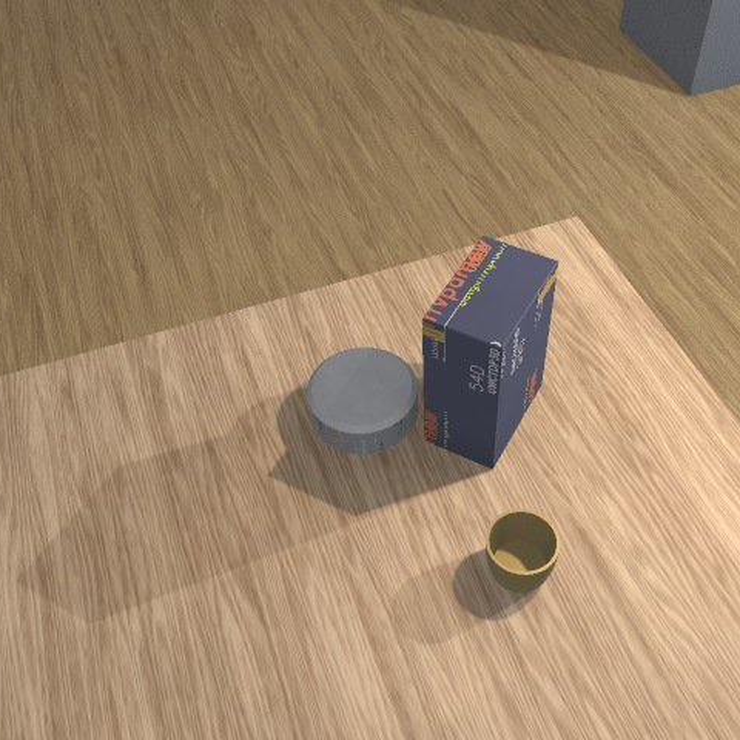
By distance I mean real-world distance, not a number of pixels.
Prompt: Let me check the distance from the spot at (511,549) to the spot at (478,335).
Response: Around 0.16 m.

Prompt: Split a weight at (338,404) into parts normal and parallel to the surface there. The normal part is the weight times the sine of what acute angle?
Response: Around 90°.

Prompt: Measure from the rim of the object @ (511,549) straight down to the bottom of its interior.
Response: Around 0.03 m.

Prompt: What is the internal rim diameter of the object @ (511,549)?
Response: Around 0.04 m.

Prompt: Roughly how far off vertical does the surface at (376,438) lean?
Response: Around 1°.

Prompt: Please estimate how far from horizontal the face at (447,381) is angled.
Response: Around 90°.

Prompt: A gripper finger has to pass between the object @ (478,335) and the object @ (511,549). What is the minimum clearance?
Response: Around 0.06 m.

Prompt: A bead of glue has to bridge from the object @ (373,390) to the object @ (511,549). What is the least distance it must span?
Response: Around 0.11 m.

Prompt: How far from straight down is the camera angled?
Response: Around 41°.

